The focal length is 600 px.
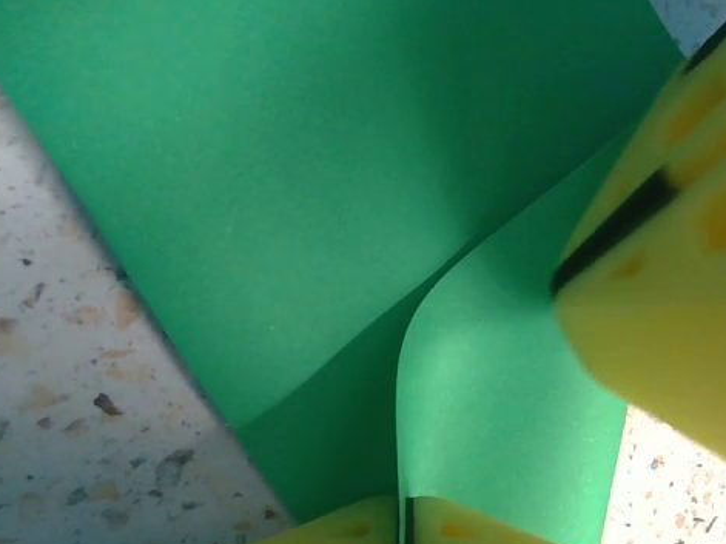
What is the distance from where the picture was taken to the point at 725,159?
0.201ft

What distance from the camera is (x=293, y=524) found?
3.41 inches

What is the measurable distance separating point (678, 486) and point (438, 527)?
6.9cm

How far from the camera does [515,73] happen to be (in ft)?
0.315

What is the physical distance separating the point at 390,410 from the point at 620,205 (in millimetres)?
43

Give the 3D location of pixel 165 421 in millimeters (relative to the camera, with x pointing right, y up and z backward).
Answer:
(-26, -20, -80)

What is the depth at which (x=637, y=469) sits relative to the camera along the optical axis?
11.1 cm

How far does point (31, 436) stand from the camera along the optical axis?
0.243 ft

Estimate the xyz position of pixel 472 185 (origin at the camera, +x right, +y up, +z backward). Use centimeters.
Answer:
(1.7, 1.3, -9.3)

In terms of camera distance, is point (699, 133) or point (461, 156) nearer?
point (699, 133)

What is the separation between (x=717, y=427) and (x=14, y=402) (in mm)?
81

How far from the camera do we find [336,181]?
86mm

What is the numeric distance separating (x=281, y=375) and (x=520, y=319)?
3.8cm

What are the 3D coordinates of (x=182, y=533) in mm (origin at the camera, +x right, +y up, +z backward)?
(-24, -36, -81)

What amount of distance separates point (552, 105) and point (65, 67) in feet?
0.232

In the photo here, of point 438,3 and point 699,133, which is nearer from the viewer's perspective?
point 699,133

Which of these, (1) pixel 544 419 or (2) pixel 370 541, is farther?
(1) pixel 544 419

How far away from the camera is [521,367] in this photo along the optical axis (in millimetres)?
94

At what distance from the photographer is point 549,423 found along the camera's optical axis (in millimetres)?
96

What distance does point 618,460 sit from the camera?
0.359ft
